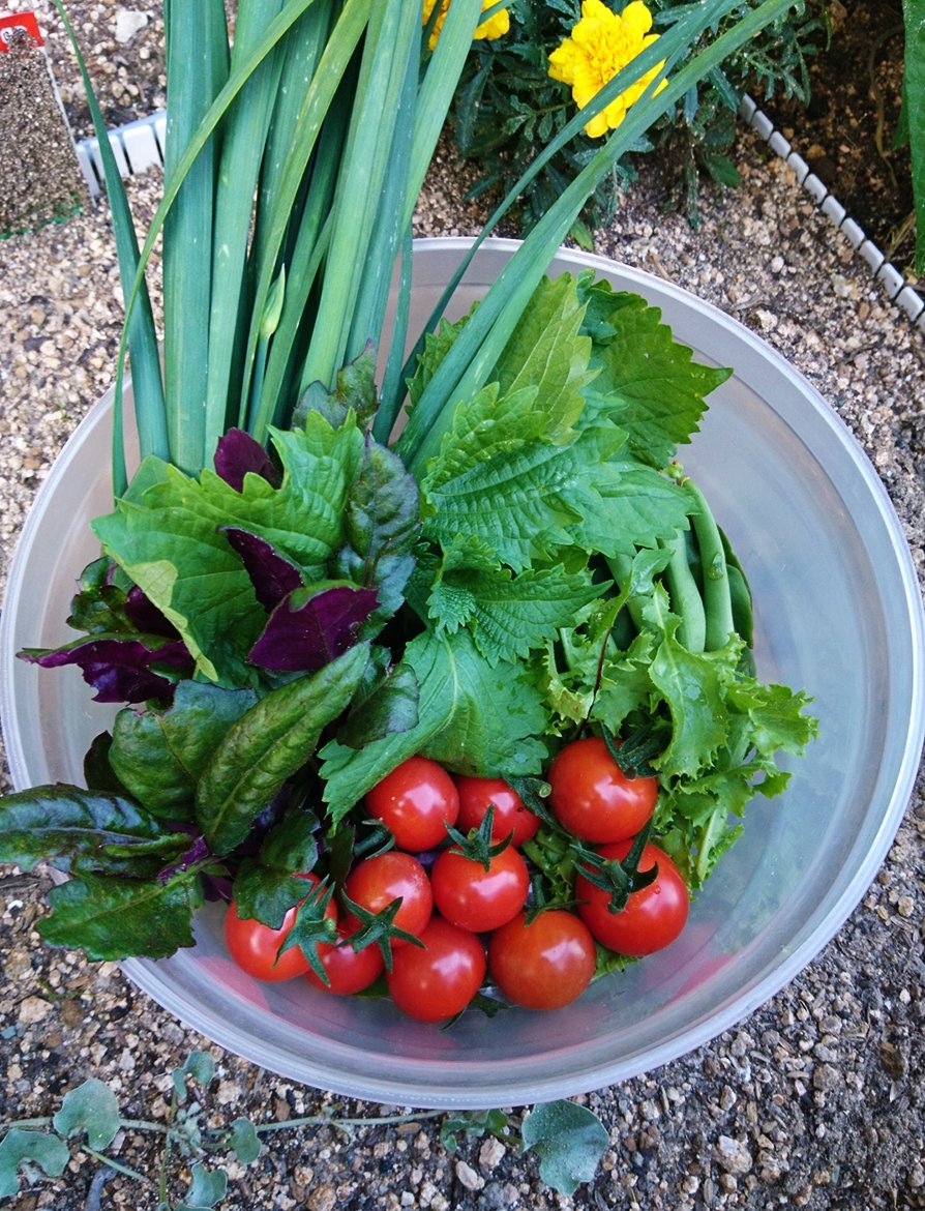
- What is the depth value of the cherry tomato at (x=640, y=909)? Tell me briefly.
- Approximately 49.0 cm.
- Which lies at the greater depth: the spot at (x=706, y=637) or the spot at (x=241, y=628)? Answer in a sentence.
- The spot at (x=706, y=637), it's more distant.
- Can you estimate how far the serrated green leaf at (x=203, y=550) is from the cherry tomato at (x=640, y=909)? Answer in a sentence.
- I'd say 16.7 cm.
- Say the depth of the serrated green leaf at (x=203, y=550). Tell me briefly.
- 43.5 cm, roughly.
- The spot at (x=706, y=637) from the leafy green vegetable at (x=448, y=724), distance? Tell me briefly.
- ~10.3 cm
- The leafy green vegetable at (x=448, y=724) — depth? Tell me briefly.
- About 48.3 cm from the camera.
- What distance separates the spot at (x=284, y=78) from the camera? Answer in a sentence.
- It's about 46.1 cm away.
- What's the distance from my viewpoint to the spot at (x=405, y=6)? Tell me briefly.
- Maybe 44.9 cm.
